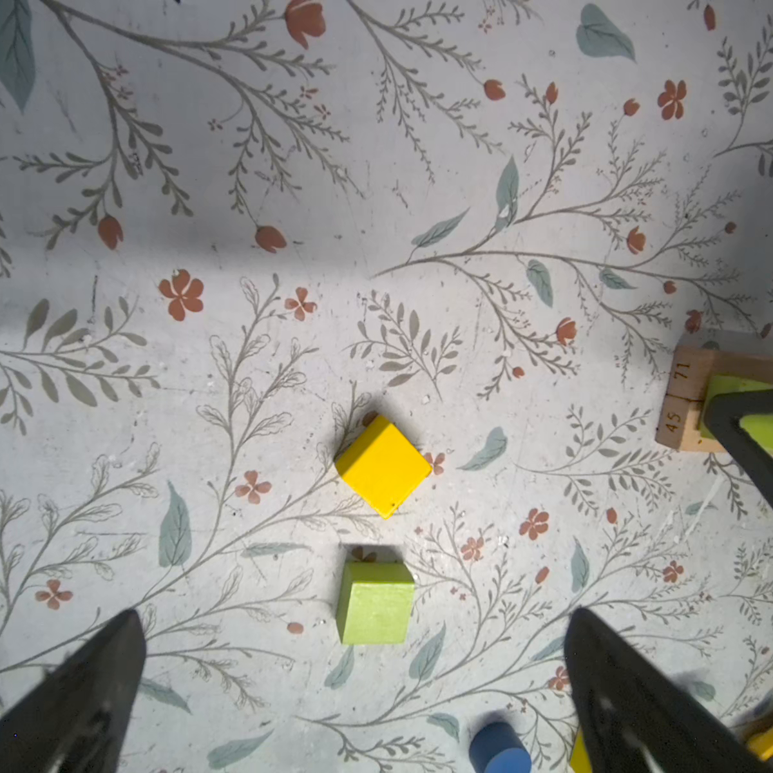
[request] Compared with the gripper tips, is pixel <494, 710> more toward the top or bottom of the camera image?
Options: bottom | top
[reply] bottom
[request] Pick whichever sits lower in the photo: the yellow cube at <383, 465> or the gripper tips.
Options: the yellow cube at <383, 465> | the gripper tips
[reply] the gripper tips
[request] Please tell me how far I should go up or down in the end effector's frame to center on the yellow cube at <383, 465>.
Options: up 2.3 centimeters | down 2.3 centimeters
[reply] down 2.3 centimeters
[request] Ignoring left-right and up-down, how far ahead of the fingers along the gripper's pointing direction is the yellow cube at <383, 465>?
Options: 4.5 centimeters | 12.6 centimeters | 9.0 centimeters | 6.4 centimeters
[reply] 9.0 centimeters
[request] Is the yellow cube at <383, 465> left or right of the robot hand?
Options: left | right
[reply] right
